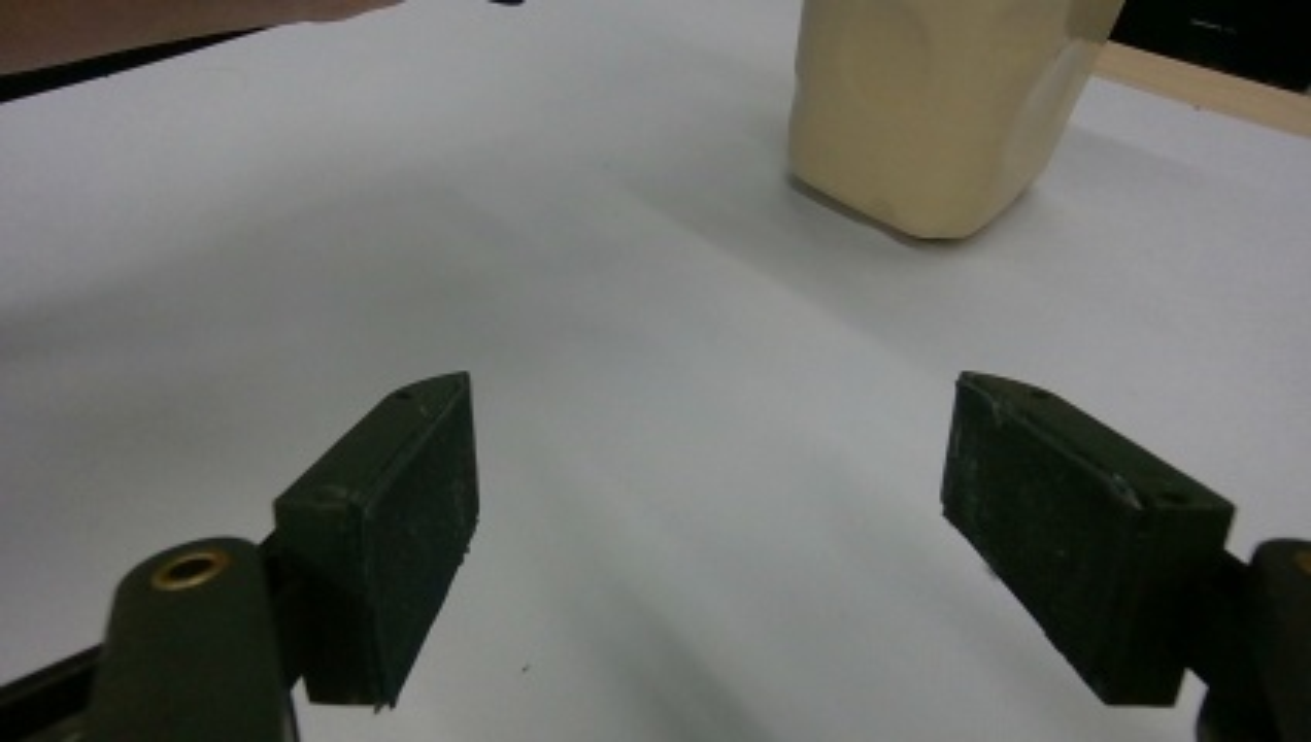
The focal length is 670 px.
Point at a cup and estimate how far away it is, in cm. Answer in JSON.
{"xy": [935, 106], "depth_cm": 20.2}
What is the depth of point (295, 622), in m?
0.07
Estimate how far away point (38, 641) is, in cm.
15.4
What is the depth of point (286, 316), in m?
0.23
